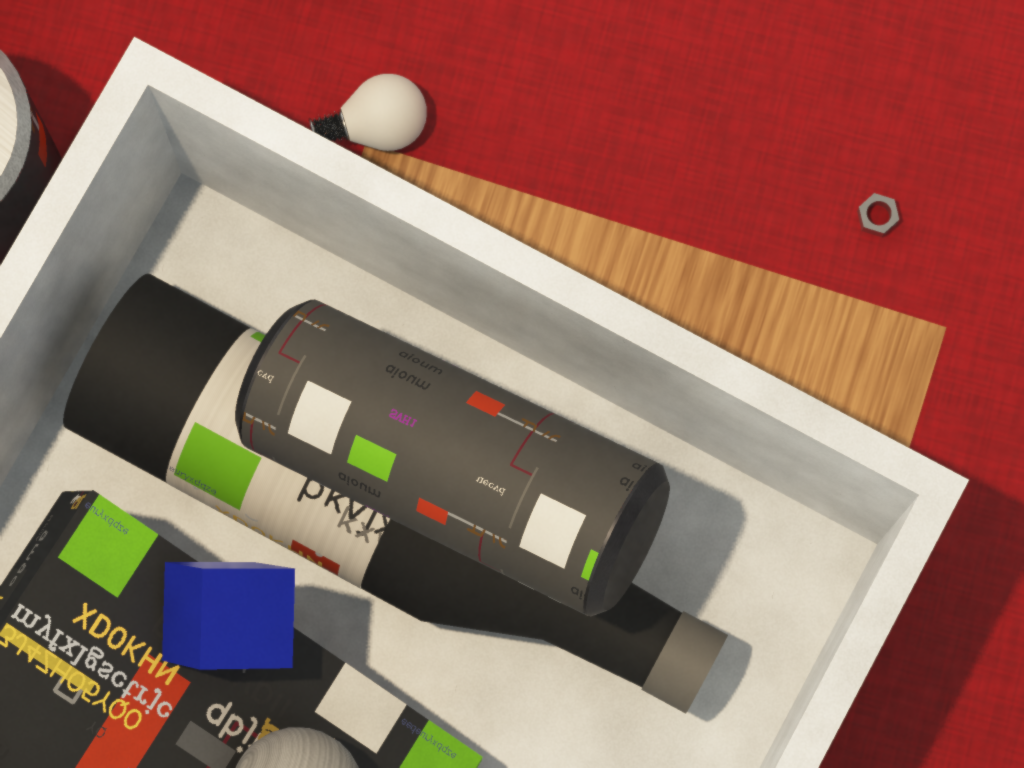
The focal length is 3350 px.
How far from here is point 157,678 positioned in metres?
1.074

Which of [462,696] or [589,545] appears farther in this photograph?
[462,696]

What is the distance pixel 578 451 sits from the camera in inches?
41.11

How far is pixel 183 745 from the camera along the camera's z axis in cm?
107.6

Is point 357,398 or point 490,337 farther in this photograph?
point 490,337

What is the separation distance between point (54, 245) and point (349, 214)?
10.0 centimetres

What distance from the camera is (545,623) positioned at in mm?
1116

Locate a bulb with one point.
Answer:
(377, 115)

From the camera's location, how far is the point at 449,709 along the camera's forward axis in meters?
1.152

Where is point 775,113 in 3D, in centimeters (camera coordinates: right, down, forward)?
(9.4, -9.6, 119.4)

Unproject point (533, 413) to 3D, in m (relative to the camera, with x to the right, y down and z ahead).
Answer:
(0.007, 0.009, 1.055)

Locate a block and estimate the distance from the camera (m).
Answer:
(228, 615), 1.047 m

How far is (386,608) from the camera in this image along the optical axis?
1.158m

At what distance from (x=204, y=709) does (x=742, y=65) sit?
1.008 feet

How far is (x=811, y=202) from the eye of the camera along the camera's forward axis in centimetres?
118.8

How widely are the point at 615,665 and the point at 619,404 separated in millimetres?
100

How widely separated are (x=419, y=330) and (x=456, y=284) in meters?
0.063

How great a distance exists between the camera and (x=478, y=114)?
1.193 m
